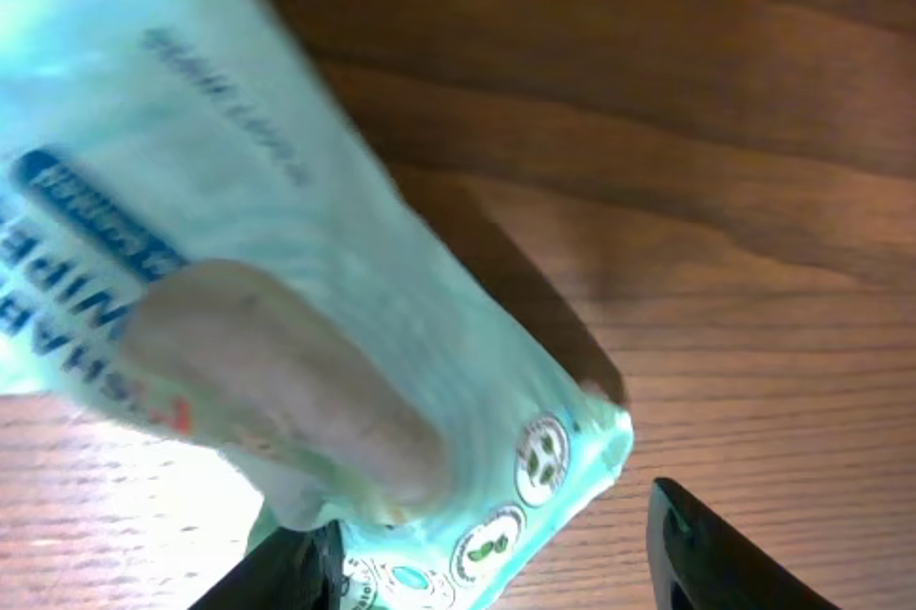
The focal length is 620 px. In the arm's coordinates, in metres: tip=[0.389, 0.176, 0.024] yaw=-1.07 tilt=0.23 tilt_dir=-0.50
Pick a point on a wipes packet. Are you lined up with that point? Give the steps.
Wipes packet: at (161, 255)
Going straight down, the gripper lands at: (466, 514)
Error right in the picture ≈ -0.039 m
Error up in the picture ≈ 0.047 m
Picture right, in the arm's axes = (cos(yaw), sin(yaw)) = (cos(-1.07), sin(-1.07)) = (0.480, -0.877)
Picture up, in the arm's axes = (-sin(yaw), cos(yaw)) = (0.877, 0.480)
Move = error right × picture right + error up × picture up = -0.039 × (0.480, -0.877) + 0.047 × (0.877, 0.480) = (0.022, 0.057) m
New position = tip + move = (0.389, 0.176) + (0.022, 0.057) = (0.411, 0.233) m
Distance to move = √(0.022² + 0.057²) = 0.061 m
Lined up (within 0.02 m)? 0.061 ≥ 0.02, so no
